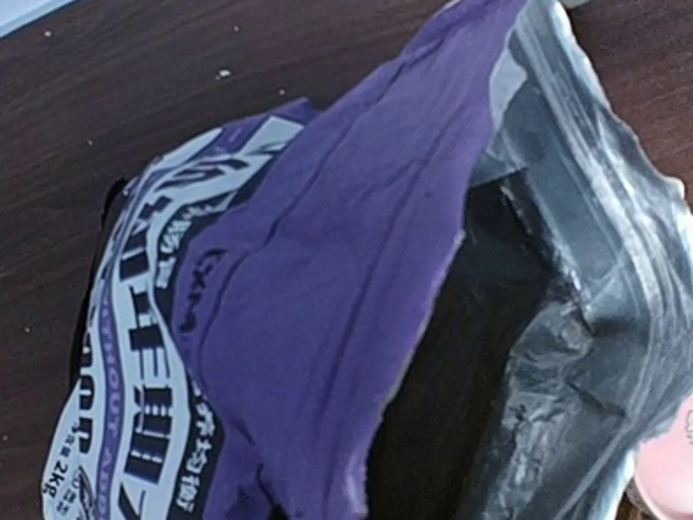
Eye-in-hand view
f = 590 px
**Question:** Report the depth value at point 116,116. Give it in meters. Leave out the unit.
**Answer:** 0.461

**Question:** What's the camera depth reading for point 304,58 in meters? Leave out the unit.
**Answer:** 0.455

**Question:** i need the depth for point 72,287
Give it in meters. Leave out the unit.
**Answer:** 0.416

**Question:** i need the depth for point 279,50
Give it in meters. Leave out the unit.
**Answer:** 0.460

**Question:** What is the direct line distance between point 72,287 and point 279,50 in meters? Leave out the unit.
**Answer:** 0.251

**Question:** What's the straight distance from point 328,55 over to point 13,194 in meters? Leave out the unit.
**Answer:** 0.294

